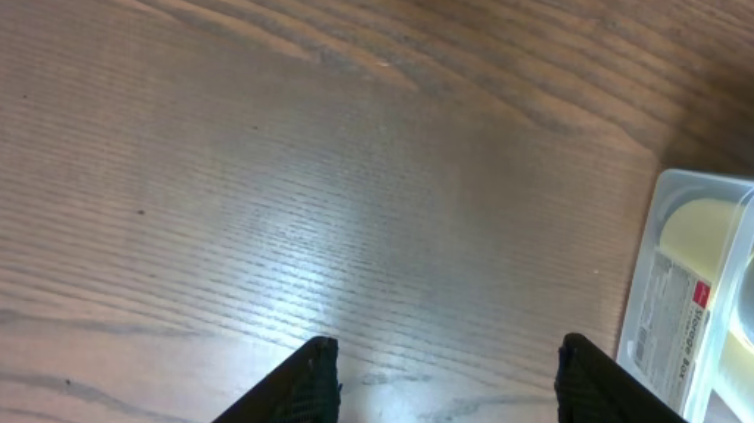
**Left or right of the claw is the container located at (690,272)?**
right

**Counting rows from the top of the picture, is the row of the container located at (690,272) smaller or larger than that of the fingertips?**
smaller

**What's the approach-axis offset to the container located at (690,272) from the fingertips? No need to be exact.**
5 in

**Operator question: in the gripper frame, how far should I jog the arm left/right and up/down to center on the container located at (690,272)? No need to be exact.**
right 5 in / down 3 in

